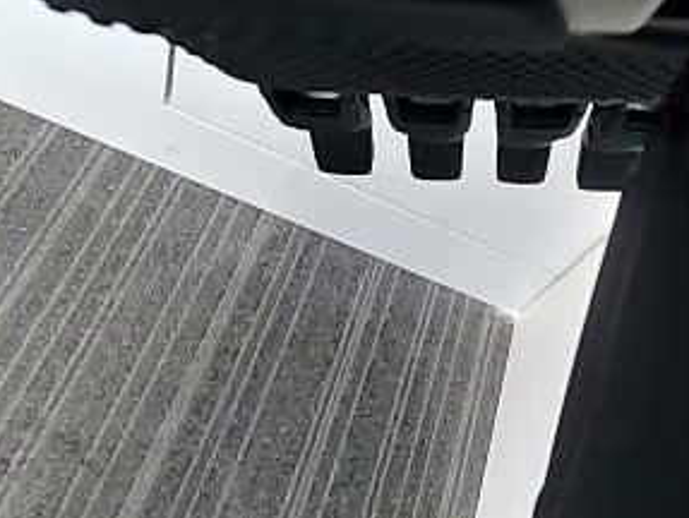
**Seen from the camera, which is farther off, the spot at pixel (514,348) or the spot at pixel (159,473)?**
the spot at pixel (514,348)

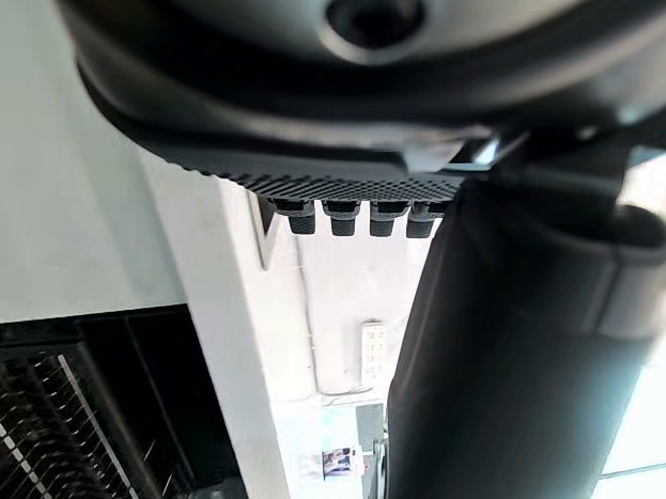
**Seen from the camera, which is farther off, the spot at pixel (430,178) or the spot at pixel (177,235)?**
the spot at pixel (177,235)

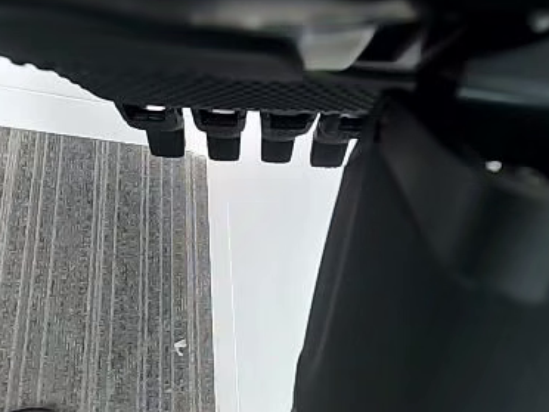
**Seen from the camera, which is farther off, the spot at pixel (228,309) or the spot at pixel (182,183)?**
the spot at pixel (182,183)

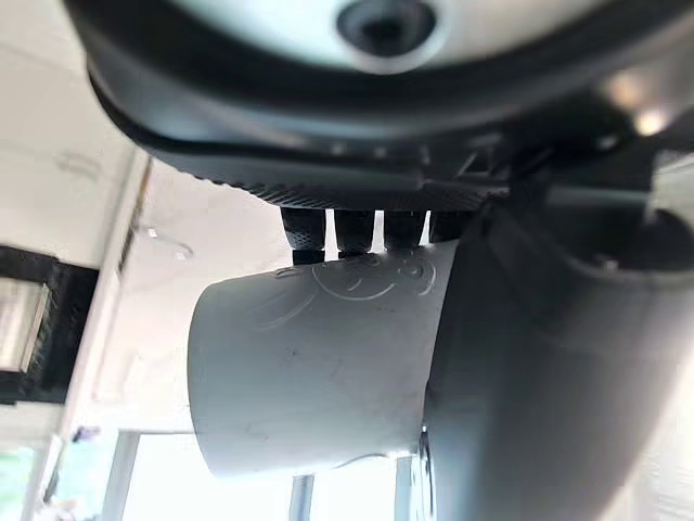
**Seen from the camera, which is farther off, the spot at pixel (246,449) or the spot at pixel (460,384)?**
the spot at pixel (246,449)

